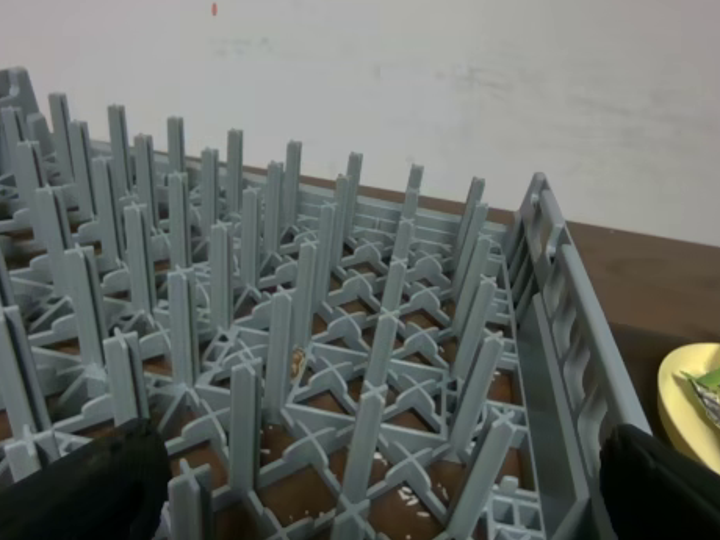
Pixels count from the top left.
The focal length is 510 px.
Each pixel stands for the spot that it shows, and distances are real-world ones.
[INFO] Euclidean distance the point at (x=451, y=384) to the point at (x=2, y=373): 24.1 cm
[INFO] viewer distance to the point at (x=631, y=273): 52.1 cm
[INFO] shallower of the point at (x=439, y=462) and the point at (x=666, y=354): the point at (x=439, y=462)
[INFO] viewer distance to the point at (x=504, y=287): 44.0 cm
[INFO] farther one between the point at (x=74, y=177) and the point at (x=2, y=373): the point at (x=74, y=177)
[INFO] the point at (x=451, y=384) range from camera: 33.0 cm
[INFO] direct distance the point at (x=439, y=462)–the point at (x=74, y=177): 39.5 cm
